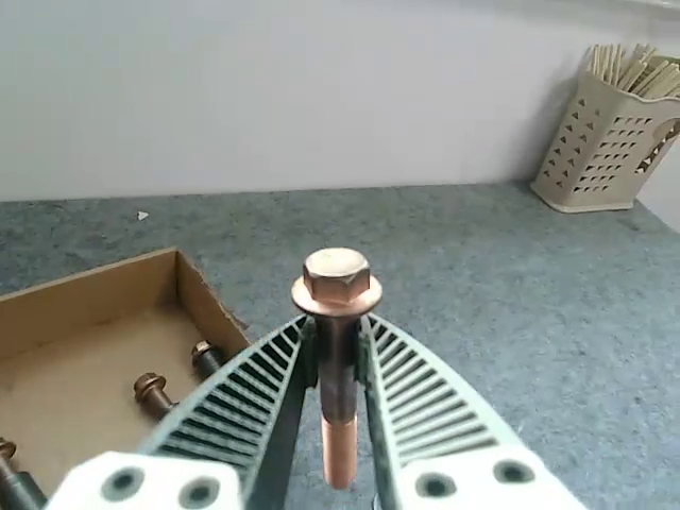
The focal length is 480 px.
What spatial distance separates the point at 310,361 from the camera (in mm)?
126

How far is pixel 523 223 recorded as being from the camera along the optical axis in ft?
1.953

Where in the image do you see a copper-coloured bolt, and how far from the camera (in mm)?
[337, 282], 116 mm

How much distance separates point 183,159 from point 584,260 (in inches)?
18.01

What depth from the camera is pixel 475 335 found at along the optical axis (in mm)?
424

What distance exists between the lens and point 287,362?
11.4cm

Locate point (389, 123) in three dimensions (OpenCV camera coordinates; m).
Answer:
(0.055, -0.145, 0.534)

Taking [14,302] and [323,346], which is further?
[14,302]

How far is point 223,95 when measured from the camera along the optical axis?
1.448ft

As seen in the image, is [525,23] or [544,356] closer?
[544,356]

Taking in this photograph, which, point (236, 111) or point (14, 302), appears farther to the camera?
point (236, 111)

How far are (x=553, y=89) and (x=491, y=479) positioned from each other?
2.040 ft

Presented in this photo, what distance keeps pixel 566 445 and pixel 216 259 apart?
1.043 ft

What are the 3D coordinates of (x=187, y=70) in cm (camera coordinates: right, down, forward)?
(-13.2, -15.9, 41.6)

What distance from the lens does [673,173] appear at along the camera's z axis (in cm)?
77.8

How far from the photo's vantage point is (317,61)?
45.5cm

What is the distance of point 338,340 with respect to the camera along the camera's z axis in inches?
4.86

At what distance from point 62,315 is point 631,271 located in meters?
0.580
